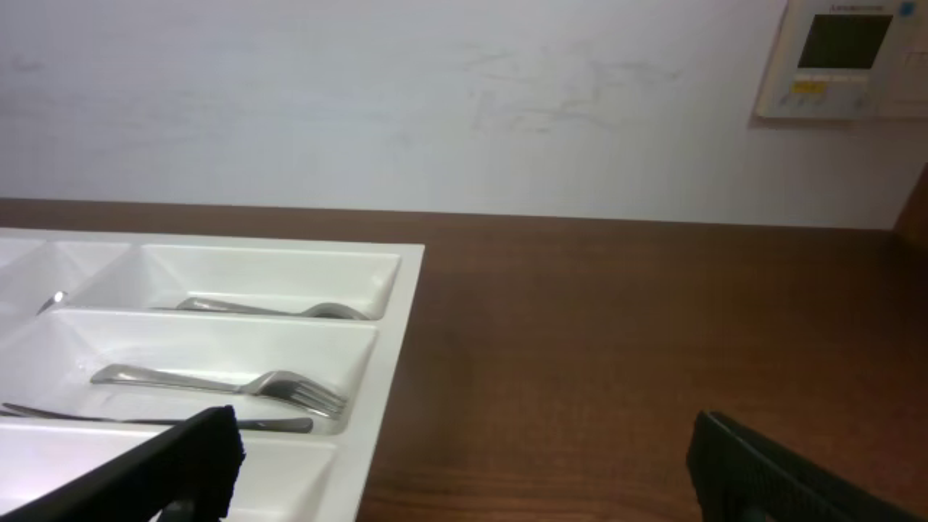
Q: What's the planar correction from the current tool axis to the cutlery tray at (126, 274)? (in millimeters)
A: left 291 millimeters, then down 109 millimeters
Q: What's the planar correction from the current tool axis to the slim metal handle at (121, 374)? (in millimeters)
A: left 246 millimeters, then down 145 millimeters
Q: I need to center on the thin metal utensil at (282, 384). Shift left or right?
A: left
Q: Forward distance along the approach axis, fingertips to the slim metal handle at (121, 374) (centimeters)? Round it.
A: 20 centimeters
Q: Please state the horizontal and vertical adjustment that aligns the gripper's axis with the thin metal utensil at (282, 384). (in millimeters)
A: left 125 millimeters, then down 144 millimeters
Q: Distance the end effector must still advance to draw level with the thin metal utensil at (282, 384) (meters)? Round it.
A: 0.19 meters
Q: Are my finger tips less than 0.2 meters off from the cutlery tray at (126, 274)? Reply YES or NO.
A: NO
